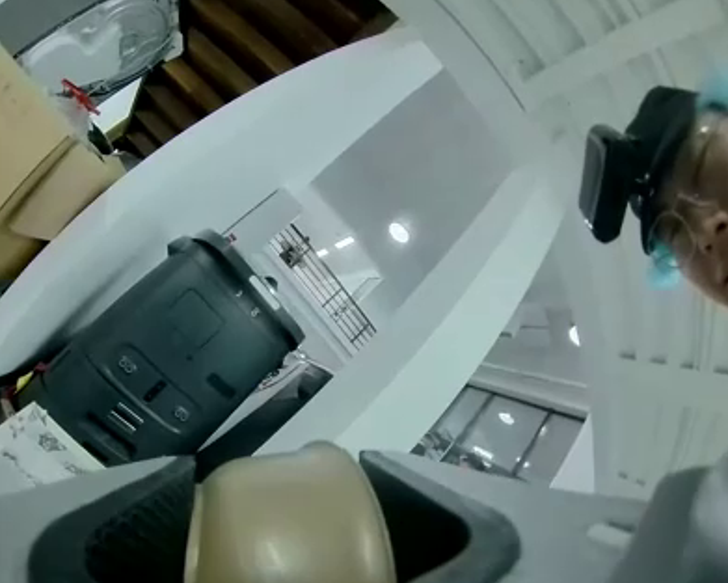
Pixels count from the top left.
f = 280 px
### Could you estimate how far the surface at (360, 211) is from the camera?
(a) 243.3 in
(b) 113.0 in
(a) 243.3 in

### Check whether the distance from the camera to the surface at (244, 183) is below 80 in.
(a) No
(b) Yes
(b) Yes

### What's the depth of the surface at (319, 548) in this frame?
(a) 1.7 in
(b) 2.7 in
(b) 2.7 in

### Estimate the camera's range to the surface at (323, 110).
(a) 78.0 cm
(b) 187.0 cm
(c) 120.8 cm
(c) 120.8 cm

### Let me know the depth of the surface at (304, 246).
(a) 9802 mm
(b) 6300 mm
(b) 6300 mm

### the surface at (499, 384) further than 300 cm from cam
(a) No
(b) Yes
(b) Yes

